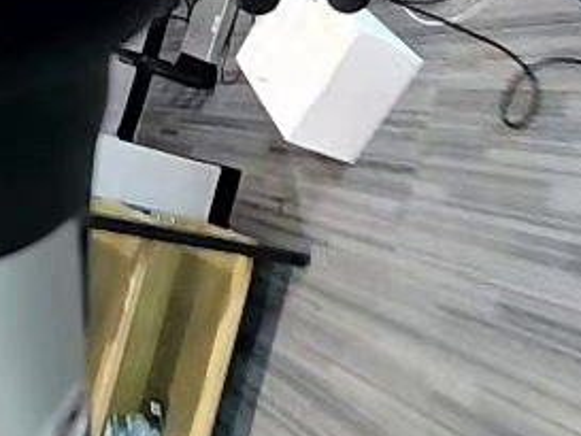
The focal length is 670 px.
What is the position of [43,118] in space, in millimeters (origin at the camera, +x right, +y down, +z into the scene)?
(-23, -9, 59)

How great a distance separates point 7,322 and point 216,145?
1.383 meters

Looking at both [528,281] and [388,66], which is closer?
[528,281]

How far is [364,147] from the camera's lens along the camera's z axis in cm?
105.6

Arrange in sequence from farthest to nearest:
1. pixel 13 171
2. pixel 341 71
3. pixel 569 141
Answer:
1. pixel 341 71
2. pixel 569 141
3. pixel 13 171

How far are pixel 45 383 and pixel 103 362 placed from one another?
958mm

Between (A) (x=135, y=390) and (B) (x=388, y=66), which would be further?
(A) (x=135, y=390)

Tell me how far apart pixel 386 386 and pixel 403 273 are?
149mm

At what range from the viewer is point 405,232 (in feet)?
3.139

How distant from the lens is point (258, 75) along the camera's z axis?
1087 millimetres

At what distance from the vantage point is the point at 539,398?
2.501 feet

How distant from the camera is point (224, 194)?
1.326m

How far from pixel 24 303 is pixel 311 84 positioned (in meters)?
0.921

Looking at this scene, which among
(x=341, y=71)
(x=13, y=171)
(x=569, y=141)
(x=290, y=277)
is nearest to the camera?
(x=13, y=171)

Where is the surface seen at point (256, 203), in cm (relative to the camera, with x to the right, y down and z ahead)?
(-6.4, -2.9, 126.5)

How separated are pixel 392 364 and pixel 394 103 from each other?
37.8cm

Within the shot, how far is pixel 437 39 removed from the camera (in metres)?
0.976

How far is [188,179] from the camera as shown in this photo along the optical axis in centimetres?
127.9

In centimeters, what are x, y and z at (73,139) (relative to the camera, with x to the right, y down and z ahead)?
(-2.2, -0.8, 6.5)

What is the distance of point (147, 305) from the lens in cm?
120.7

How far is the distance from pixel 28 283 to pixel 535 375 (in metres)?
0.773

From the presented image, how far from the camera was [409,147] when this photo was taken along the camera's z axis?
978mm

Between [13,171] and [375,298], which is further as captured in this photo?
[375,298]
